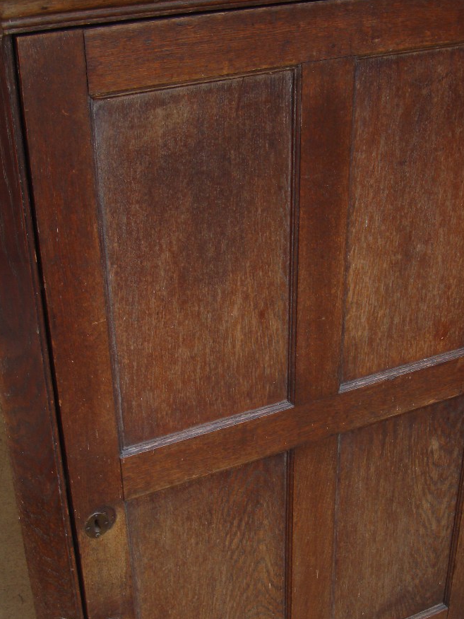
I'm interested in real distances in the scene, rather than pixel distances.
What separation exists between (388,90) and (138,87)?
1.19 ft

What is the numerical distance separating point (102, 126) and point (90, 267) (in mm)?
181

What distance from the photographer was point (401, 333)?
60.4 inches

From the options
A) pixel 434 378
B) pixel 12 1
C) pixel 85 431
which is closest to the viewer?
pixel 12 1

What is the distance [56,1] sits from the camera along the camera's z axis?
1.07 meters

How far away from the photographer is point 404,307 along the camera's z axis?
4.95 feet

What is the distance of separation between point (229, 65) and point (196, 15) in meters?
0.08

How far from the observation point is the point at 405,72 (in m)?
1.32

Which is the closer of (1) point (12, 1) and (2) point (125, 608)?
(1) point (12, 1)

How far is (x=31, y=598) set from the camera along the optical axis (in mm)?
2115

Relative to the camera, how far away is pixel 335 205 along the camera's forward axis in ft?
4.48

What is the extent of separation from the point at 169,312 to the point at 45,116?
0.33m

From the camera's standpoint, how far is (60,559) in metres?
1.44

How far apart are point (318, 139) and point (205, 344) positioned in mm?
328

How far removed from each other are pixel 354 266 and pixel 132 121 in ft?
1.39

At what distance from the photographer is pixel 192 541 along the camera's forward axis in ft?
5.06

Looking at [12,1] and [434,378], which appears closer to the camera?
[12,1]

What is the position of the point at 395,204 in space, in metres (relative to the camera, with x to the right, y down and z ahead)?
(0.24, -0.15, 1.42)

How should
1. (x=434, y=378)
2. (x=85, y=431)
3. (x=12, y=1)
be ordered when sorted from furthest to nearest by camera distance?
(x=434, y=378)
(x=85, y=431)
(x=12, y=1)

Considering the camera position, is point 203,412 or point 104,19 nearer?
point 104,19

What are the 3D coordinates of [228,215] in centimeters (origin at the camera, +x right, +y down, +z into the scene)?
(0, -13, 131)

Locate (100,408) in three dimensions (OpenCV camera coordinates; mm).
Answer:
(-181, 137, 1340)

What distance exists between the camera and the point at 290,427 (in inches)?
59.4
